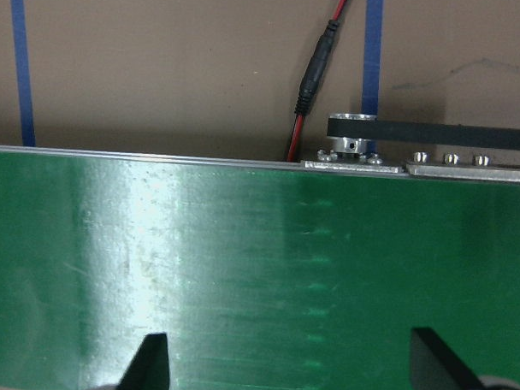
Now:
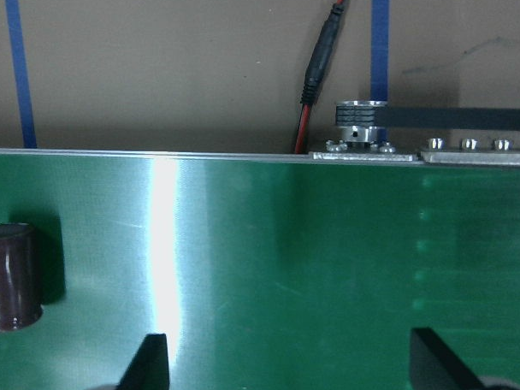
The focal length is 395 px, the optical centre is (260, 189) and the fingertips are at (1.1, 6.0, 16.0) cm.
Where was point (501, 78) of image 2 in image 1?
[485, 97]
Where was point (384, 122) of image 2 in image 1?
[373, 135]
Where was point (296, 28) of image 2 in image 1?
[293, 41]
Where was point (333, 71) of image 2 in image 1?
[326, 84]
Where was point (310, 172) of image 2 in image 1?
[302, 180]
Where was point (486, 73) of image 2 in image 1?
[471, 91]
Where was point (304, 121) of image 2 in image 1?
[298, 131]
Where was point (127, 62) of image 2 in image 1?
[127, 66]
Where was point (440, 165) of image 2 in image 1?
[423, 178]
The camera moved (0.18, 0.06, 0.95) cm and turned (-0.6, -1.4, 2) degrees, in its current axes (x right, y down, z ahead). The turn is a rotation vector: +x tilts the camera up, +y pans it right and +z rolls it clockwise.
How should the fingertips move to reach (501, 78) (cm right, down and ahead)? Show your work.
In image 1: (485, 97)
Lens distortion: small
Corrected for the turn = (485, 97) rotated by (0.6, 1.4, -2) degrees = (495, 83)
Disparity in x = 495 - 501 = -6 px, too small to triangulate
Estimated depth ≈ 22.8 cm
Right of the camera = (x - centre x) × depth / focal length = (501 - 260) × 22.8 / 395 = 13.9 cm
Down from the camera = (y - centre y) × depth / focal length = (78 - 189) × 22.8 / 395 = -6.4 cm
Offset = (right, down, depth) - fingertips = (13.9, -6.4, 22.8) - (1.1, 6.0, 16.0) = (12.8, -12.4, 6.8) cm
Is that point where the fingertips would close? no
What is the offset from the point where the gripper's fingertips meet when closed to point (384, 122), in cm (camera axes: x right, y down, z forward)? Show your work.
In image 1: (373, 135)
Lens distortion: small
Corrected for the turn = (373, 135) rotated by (0.6, 1.4, -2) degrees = (382, 126)
Disparity in y = 126 - 122 = 4 px, too small to triangulate
Estimated depth ≈ 19.7 cm
Right of the camera = (x - centre x) × depth / focal length = (384 - 260) × 19.7 / 395 = 6.2 cm
Down from the camera = (y - centre y) × depth / focal length = (122 - 189) × 19.7 / 395 = -3.3 cm
Offset = (right, down, depth) - fingertips = (6.2, -3.3, 19.7) - (1.1, 6.0, 16.0) = (5.1, -9.3, 3.7) cm
Is that point where the fingertips would close? no
